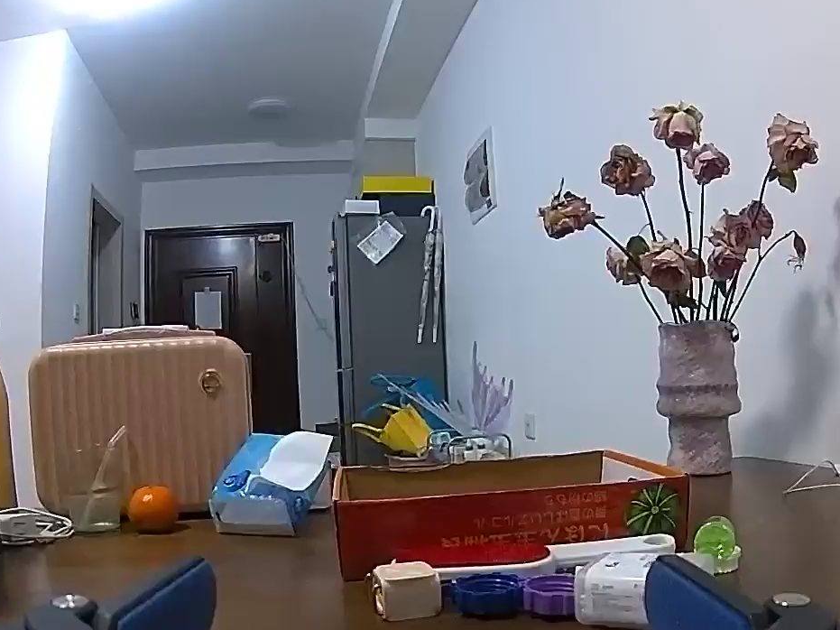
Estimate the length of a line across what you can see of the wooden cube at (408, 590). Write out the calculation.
True span ~ 5.0 cm
Edge pixels: (371, 593), (441, 588)
Span in the image = sqrt((441 - 371)**2 + (593 - 588)**2) = 70 px
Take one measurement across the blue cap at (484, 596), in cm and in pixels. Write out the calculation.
True span ~ 5.2 cm
Edge pixels: (449, 596), (522, 596)
Span in the image = 522 - 449 = 73 px
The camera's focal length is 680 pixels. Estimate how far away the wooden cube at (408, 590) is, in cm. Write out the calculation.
Depth = focal length * true span / span in the image = 680 * 5.0 / 70 = 48.6 cm
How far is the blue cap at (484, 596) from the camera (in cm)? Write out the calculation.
Depth = focal length * true span / span in the image = 680 * 5.2 / 73 = 48.4 cm
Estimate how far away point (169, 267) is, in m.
4.944
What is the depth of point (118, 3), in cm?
256.2
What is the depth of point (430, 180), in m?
3.676
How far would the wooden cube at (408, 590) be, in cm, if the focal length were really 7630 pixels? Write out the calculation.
Depth = focal length * true span / span in the image = 7630 * 5.0 / 70 = 545.0 cm
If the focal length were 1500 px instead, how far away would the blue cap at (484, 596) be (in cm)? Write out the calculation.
Depth = focal length * true span / span in the image = 1500 * 5.2 / 73 = 106.8 cm
